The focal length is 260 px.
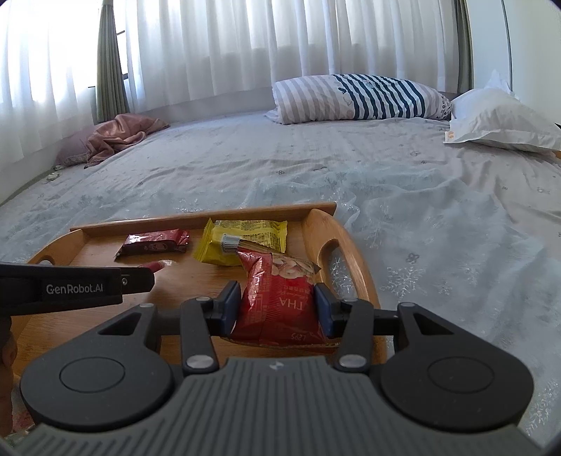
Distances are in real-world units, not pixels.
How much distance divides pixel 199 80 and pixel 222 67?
16.3cm

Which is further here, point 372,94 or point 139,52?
point 139,52

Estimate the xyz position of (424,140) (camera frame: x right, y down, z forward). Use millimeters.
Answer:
(440, -252, 674)

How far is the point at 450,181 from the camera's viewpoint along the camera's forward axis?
366 mm

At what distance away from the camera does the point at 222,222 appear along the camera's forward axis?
270mm

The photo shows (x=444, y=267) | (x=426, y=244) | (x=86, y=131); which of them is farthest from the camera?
(x=86, y=131)

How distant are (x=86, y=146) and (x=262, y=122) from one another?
0.808 meters

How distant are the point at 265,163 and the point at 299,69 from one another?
114.3 centimetres

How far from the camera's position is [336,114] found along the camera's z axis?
0.990 meters

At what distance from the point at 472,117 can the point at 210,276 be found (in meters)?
0.883

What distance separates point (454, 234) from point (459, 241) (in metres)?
0.012

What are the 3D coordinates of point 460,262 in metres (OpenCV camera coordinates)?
(0.174, 0.037, 0.204)

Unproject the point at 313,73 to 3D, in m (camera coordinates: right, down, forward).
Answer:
(0.202, -0.871, 1.334)

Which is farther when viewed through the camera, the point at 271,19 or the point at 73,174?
the point at 271,19

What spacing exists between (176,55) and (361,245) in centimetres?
165.1

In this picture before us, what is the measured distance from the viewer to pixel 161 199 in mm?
400

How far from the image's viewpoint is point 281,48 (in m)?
1.269

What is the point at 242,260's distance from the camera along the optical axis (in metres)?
0.156

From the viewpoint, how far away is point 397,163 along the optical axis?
1.612 feet

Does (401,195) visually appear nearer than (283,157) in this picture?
Yes

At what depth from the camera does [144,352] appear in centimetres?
5.5

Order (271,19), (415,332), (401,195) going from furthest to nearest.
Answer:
(271,19)
(401,195)
(415,332)

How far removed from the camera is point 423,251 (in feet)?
0.734
